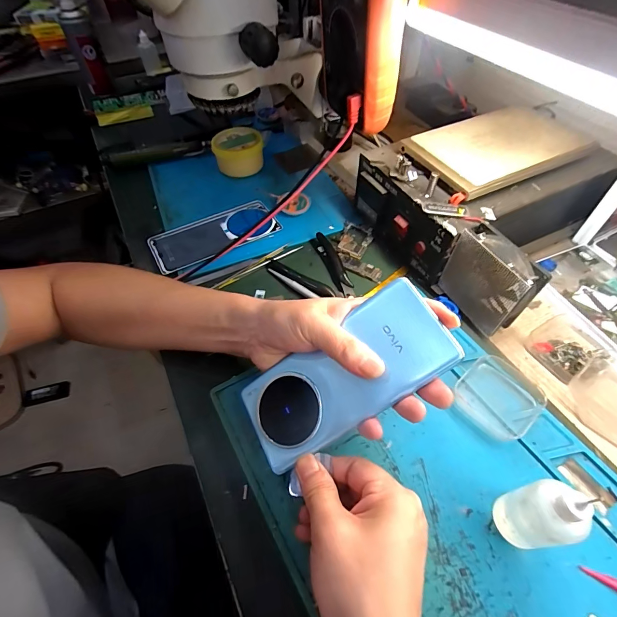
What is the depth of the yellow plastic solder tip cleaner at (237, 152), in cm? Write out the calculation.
Edge pixels: (210, 147), (263, 147)
Actual size across the line of sight ≈ 8.2 cm
Size in the image = 263 − 210 = 53 px
Focal length ≈ 350 px
Distance = focal length × actual size / size in the image = 350 × 8.2 / 53 = 54.2 cm
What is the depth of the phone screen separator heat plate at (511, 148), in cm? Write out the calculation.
Edge pixels: (401, 141), (597, 146)
Actual size across the line of sight ≈ 22.4 cm
Size in the image = √((597 − 401)² + (146 − 141)²) = 196 px
Distance = focal length × actual size / size in the image = 350 × 22.4 / 196 = 40.0 cm
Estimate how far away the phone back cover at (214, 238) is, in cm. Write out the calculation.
Edge pixels: (155, 262), (275, 218)
Actual size across the line of sight ≈ 16.8 cm
Size in the image = √((275 − 155)² + (262 − 218)²) = 128 px
Distance = focal length × actual size / size in the image = 350 × 16.8 / 128 = 45.9 cm
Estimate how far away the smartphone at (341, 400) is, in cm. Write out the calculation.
Edge pixels: (258, 440), (438, 317)
Actual size across the line of sight ≈ 16.3 cm
Size in the image = √((438 − 258)² + (440 − 317)²) = 218 px
Distance = focal length × actual size / size in the image = 350 × 16.3 / 218 = 26.2 cm
